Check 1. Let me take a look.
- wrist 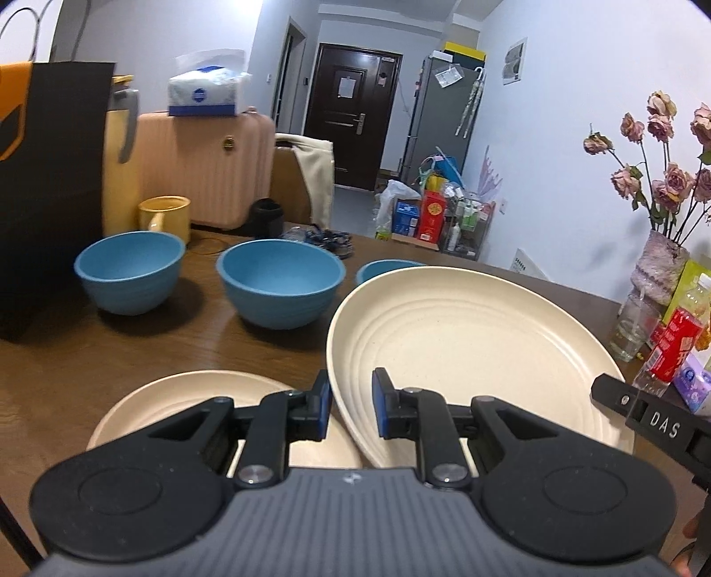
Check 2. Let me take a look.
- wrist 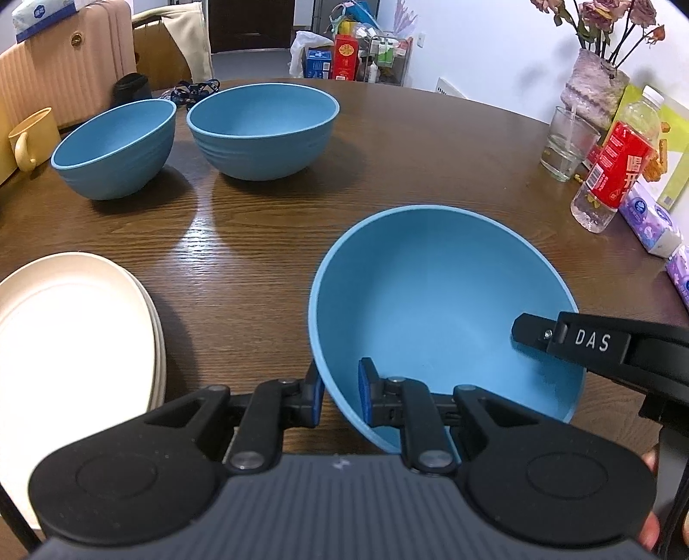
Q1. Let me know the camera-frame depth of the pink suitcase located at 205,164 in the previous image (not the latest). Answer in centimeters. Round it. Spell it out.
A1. Fifty-five centimetres.

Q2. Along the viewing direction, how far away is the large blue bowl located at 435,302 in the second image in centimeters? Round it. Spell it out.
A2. Twenty centimetres.

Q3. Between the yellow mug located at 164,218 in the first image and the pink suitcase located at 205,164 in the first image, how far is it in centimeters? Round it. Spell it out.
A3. Fourteen centimetres.

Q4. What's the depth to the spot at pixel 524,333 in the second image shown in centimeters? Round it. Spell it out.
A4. Sixteen centimetres.

